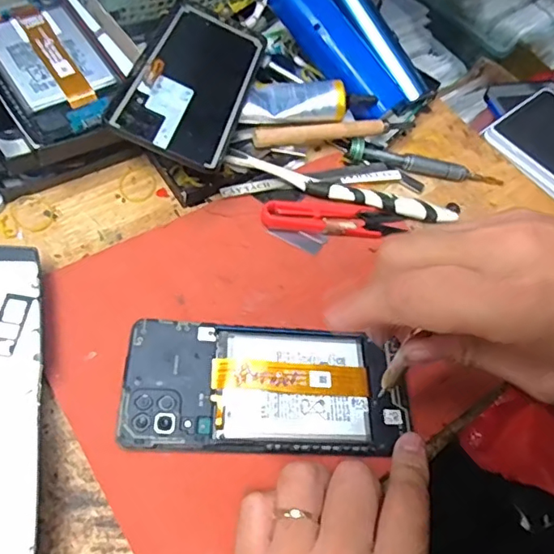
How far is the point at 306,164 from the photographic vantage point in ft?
1.33

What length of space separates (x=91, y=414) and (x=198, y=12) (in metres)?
0.30

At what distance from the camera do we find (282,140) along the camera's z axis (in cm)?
38.9

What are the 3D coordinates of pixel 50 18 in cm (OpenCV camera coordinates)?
(-15.1, -17.3, 35.7)

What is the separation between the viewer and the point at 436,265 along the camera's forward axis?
0.22 meters

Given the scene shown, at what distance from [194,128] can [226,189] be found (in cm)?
4.8

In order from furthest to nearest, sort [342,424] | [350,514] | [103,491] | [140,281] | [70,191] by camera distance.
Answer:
[70,191], [140,281], [342,424], [103,491], [350,514]

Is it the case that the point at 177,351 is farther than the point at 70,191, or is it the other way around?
the point at 70,191

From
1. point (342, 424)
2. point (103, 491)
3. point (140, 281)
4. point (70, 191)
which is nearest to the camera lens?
point (103, 491)

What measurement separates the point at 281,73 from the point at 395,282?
272 mm

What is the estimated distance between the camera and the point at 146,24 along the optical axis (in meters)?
0.44

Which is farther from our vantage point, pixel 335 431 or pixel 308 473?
pixel 335 431

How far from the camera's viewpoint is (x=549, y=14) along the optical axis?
724 millimetres

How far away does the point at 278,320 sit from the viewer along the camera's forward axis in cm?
33.1

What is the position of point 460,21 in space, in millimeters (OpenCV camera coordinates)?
(240, -334, 700)

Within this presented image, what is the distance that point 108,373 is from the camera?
0.30 meters

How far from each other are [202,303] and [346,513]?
14.7 centimetres

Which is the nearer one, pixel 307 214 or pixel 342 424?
pixel 342 424

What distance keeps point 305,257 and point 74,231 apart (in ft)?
0.50

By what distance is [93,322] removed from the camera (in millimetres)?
307

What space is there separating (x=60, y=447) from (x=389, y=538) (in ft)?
0.56

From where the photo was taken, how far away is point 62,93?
0.33m

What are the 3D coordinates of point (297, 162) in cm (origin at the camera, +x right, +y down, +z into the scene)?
(1.5, -8.6, 40.0)
